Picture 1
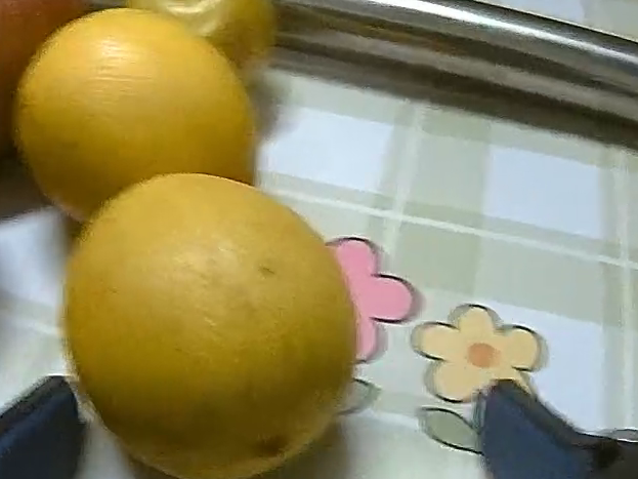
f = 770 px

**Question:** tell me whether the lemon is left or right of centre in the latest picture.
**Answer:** left

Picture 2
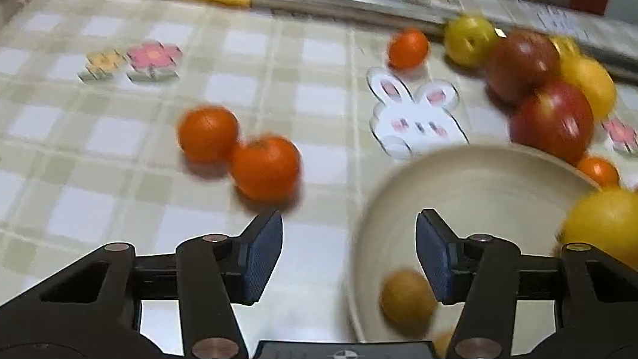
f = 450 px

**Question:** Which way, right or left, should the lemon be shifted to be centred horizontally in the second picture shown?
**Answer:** left

